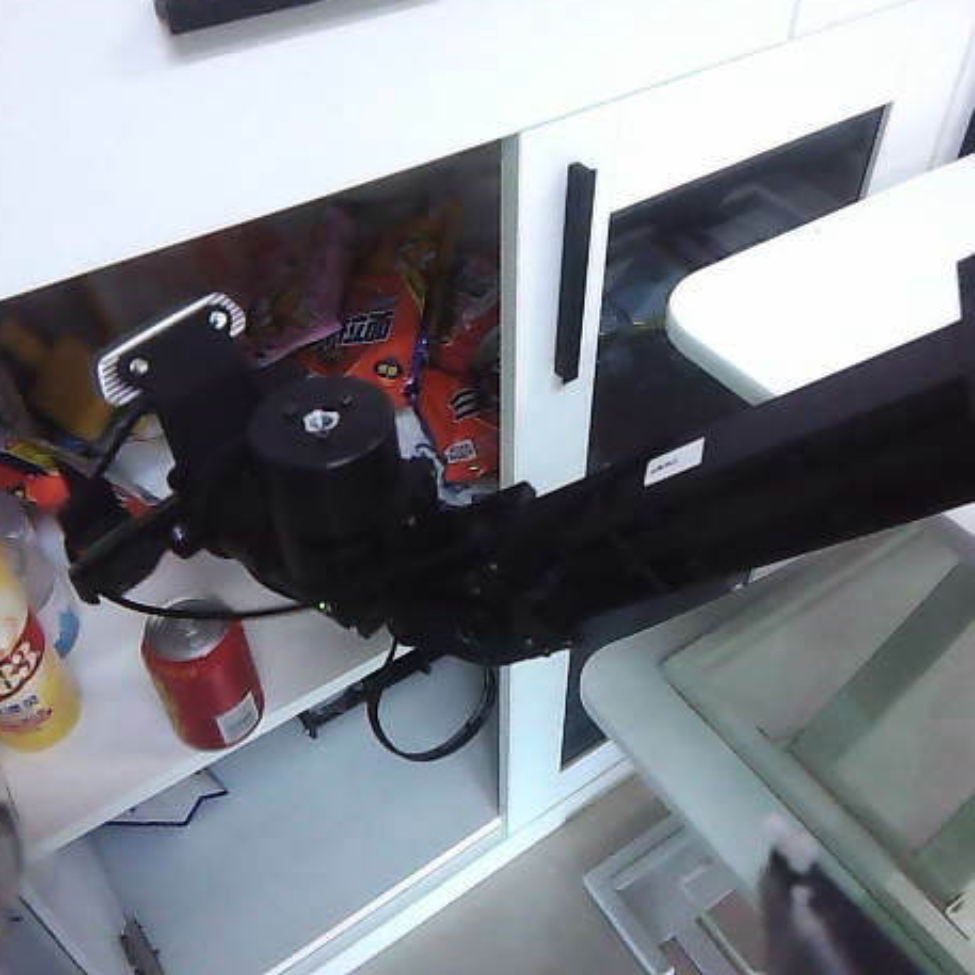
Query: Check whether the can near (199, 660) measures more than 9 centimeters from side to side. Reply YES or NO.
Result: NO
Query: depth check: the black handle near (579, 176) vs the can near (199, 660), which is farther
Result: The can
